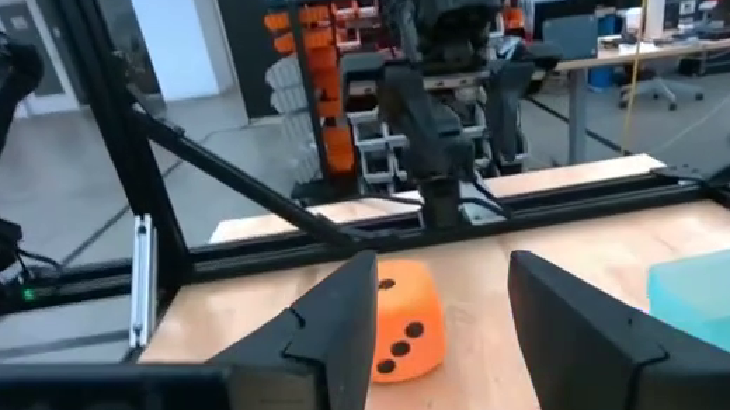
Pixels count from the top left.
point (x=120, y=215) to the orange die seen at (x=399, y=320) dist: 3.2 m
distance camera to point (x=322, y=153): 2.7 m
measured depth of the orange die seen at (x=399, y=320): 0.4 m
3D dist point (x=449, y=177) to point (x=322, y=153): 2.1 m
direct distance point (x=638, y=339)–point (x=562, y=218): 0.6 m
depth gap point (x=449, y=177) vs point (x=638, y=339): 0.5 m
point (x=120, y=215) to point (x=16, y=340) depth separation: 1.1 m
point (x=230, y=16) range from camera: 4.3 m
